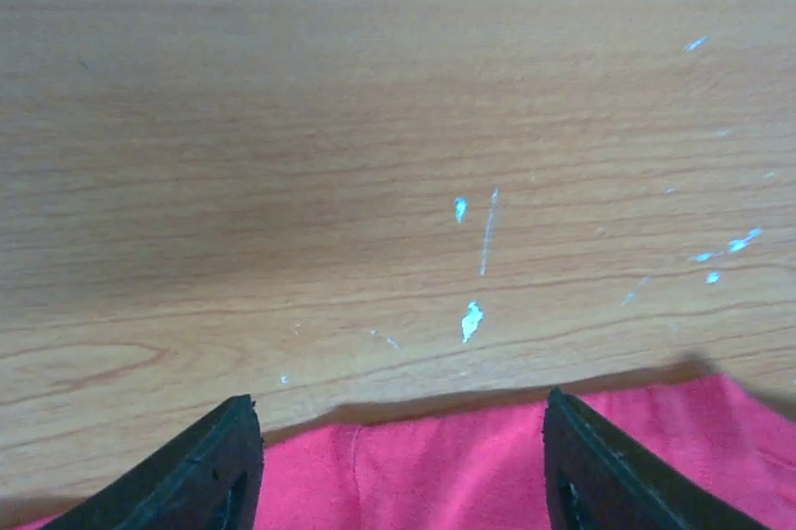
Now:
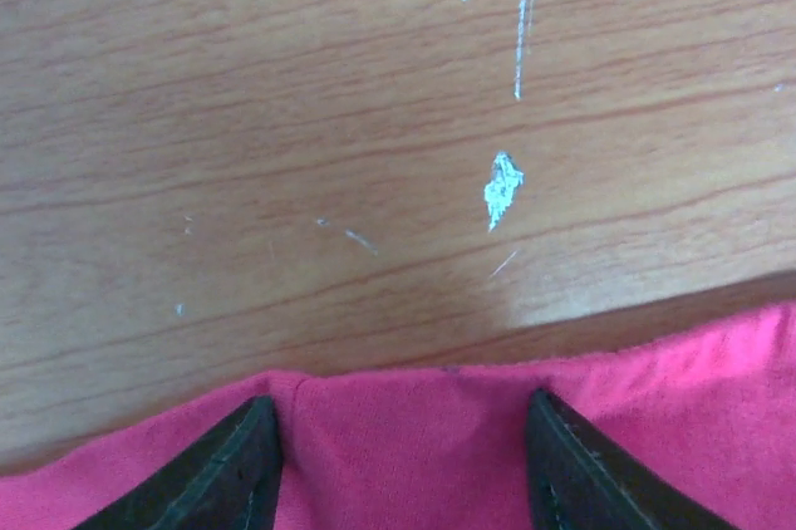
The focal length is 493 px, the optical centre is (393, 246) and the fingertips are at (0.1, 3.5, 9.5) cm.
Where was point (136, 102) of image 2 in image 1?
[279, 257]
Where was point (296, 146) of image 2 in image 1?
[365, 289]
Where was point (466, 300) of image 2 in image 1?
[449, 381]
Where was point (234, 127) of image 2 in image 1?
[332, 276]
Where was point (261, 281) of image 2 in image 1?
[335, 365]
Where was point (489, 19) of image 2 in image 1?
[471, 233]
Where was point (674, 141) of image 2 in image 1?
[557, 302]
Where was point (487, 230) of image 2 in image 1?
[462, 343]
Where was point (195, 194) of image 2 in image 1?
[304, 311]
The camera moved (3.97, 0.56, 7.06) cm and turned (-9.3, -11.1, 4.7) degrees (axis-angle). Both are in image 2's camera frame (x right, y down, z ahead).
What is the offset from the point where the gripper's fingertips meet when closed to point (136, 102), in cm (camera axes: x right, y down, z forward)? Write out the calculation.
Same point in image 1: (279, 257)
Lens distortion: small
Without the rotation = (279, 257) rotated by (9.3, 11.1, -4.7) degrees = (374, 182)
Parallax in x = 374 - 136 = 238 px
Pixels from centre = 374 - 393 = -19 px
Depth = (focal length * move right - pixels from centre * move ahead) / parallax = (493 * 3.97 - (-19) * 7.06) / 238 = (1957.21 - (-134.14)) / 238 = 2091.35 / 238 = 8.8 cm
Right of the camera = (x - centre x) * depth / focal length = (136 - 393) * 8.8 / 493 = -4.6 cm
Down from the camera = (y - centre y) * depth / focal length = (102 - 246) * 8.8 / 493 = -2.6 cm
Offset = (right, down, depth) - fingertips = (-4.6, -2.6, 8.8) - (0.1, 3.5, 9.5) = (-4.7, -6.1, -0.7) cm
Would closing now pinch that exact spot? no
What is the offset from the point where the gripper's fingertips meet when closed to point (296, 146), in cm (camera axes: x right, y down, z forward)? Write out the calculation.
Same point in image 1: (365, 289)
Lens distortion: small
Without the rotation = (365, 289) rotated by (9.3, 11.1, -4.7) degrees = (461, 207)
Parallax in x = 461 - 296 = 165 px
Pixels from centre = 461 - 393 = 68 px
Depth = (focal length * move right - pixels from centre * move ahead) / parallax = (493 * 3.97 - 68 * 7.06) / 165 = (1957.21 - 480.08) / 165 = 1477.13 / 165 = 9.0 cm
Right of the camera = (x - centre x) * depth / focal length = (296 - 393) * 9.0 / 493 = -1.8 cm
Down from the camera = (y - centre y) * depth / focal length = (146 - 246) * 9.0 / 493 = -1.8 cm
Offset = (right, down, depth) - fingertips = (-1.8, -1.8, 9.0) - (0.1, 3.5, 9.5) = (-1.9, -5.3, -0.5) cm
Would closing now pinch that exact spot? no
